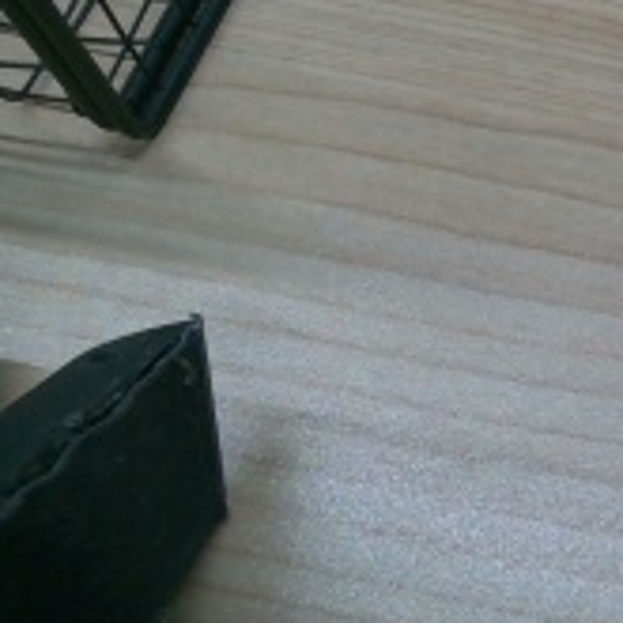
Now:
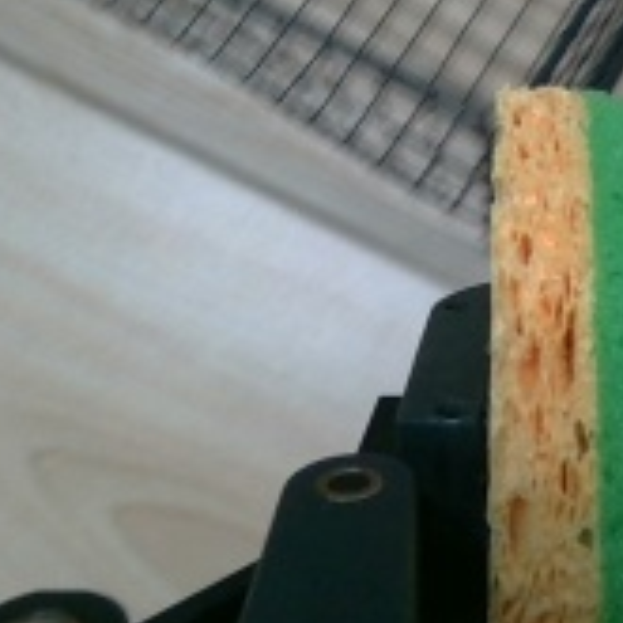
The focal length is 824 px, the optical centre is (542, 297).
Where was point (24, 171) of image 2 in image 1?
out of view
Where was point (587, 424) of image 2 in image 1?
moved
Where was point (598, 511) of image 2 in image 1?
moved
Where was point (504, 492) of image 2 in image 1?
moved
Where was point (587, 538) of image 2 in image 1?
moved
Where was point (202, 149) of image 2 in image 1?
out of view
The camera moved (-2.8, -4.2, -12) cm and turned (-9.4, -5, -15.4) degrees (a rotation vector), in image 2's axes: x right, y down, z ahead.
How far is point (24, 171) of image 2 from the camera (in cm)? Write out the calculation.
Same point in image 1: out of view, so can't triangulate
Depth ≈ 24.3 cm
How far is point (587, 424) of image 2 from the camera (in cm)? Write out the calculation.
Same point in image 1: it moved, so can't triangulate
Depth ≈ 7.0 cm
